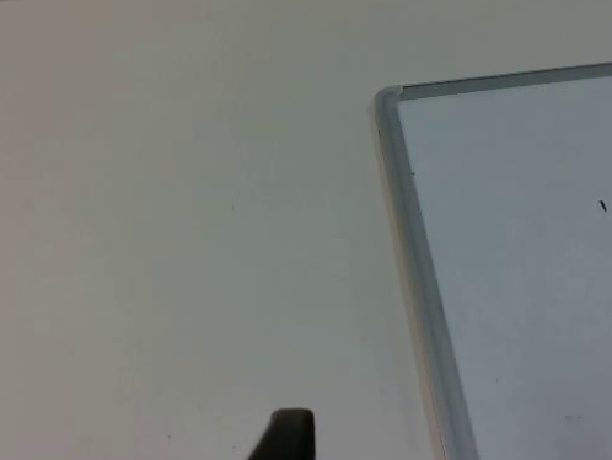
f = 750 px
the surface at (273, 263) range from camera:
49.6 centimeters.
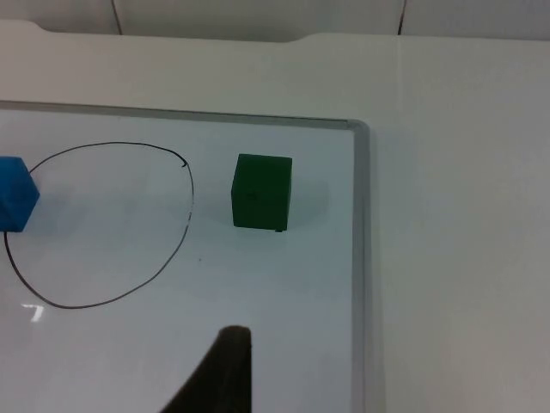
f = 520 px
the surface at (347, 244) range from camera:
47.4 centimeters.
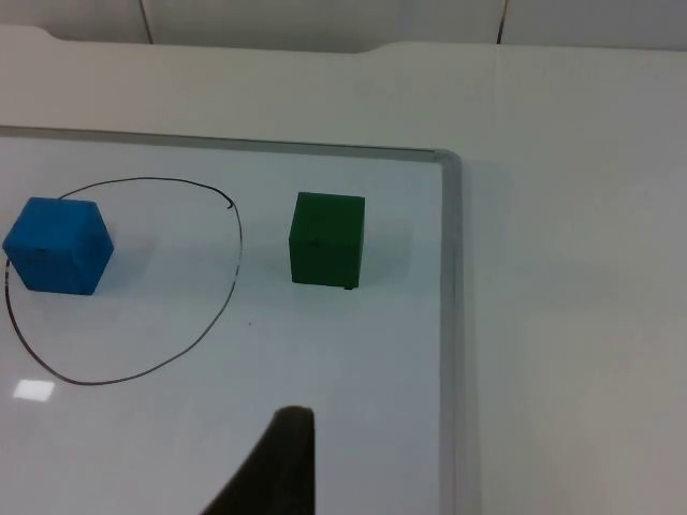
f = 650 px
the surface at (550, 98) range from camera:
65.2 centimeters.
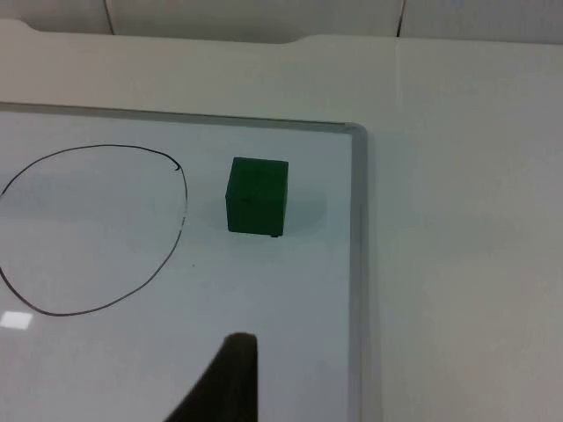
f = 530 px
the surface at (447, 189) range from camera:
53.0 centimeters.
